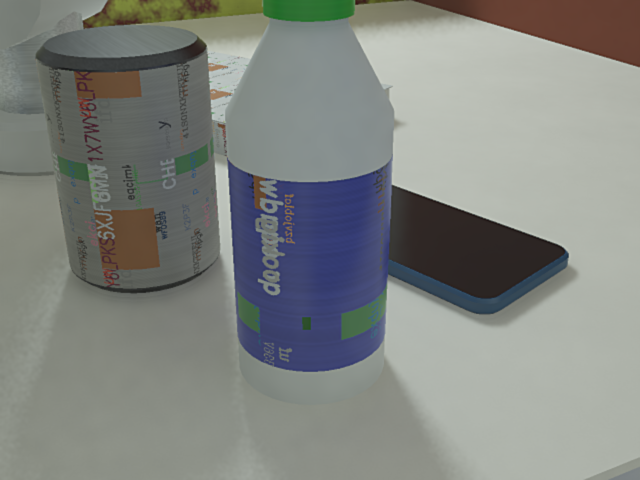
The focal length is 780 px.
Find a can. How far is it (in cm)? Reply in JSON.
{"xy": [132, 154], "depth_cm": 32.8}
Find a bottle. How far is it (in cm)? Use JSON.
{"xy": [310, 206], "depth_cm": 25.3}
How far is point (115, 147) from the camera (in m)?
0.326
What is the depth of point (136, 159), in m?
0.330
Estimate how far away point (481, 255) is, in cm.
37.8
